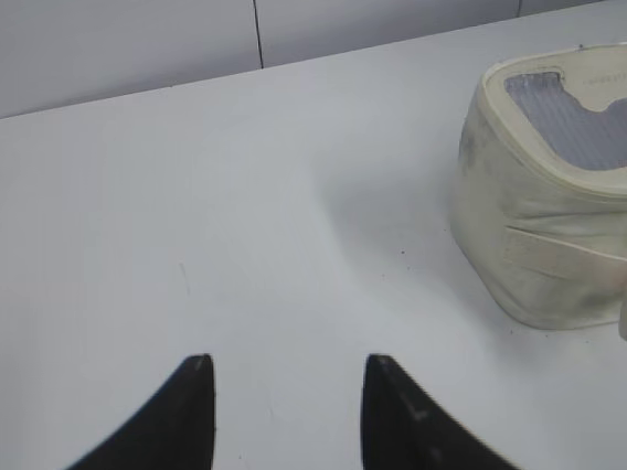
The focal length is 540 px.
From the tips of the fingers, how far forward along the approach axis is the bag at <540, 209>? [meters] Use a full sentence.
Counting only the direction the gripper points, the bag at <540, 209> is ahead of the jaw tips by 0.239 meters.
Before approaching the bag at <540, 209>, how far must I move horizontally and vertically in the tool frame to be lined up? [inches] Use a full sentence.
To line the gripper up with the bag at <540, 209> in its own frame, it should move 6.6 inches right and 1.1 inches down.
